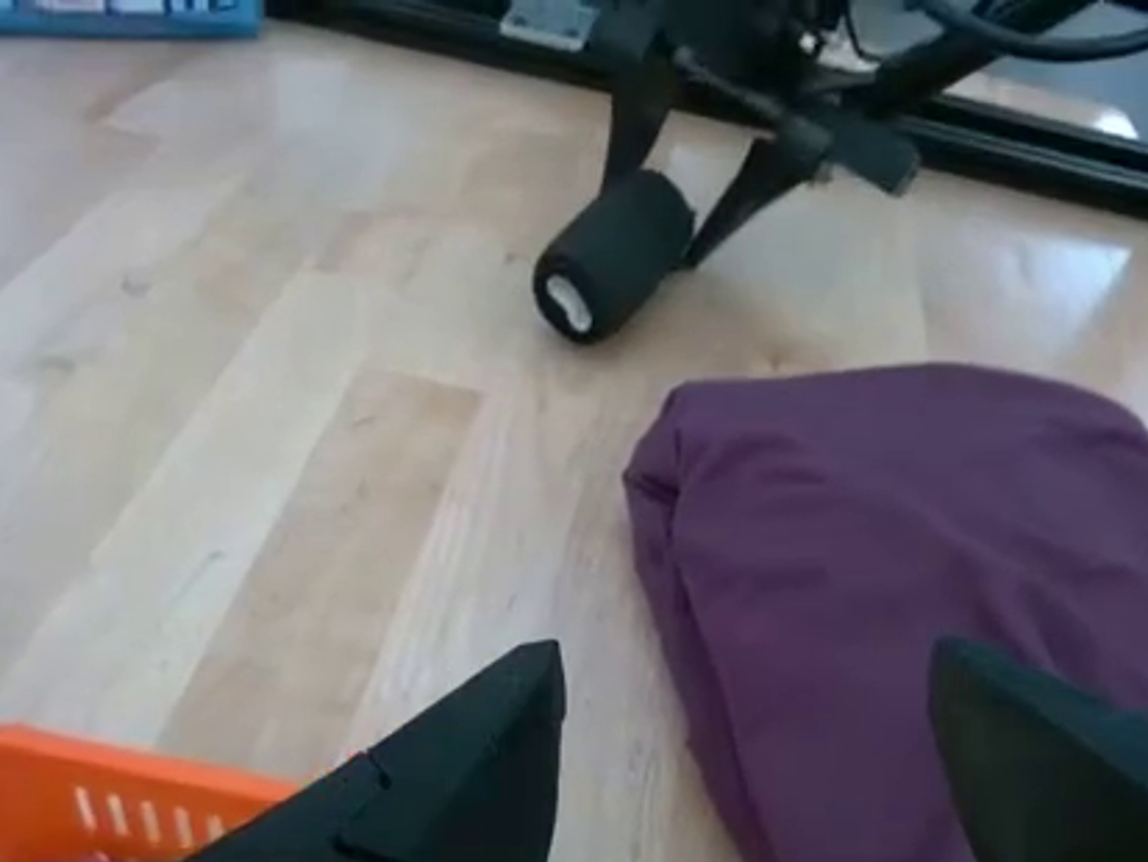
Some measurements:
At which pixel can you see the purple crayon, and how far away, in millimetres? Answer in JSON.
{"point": null, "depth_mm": null}

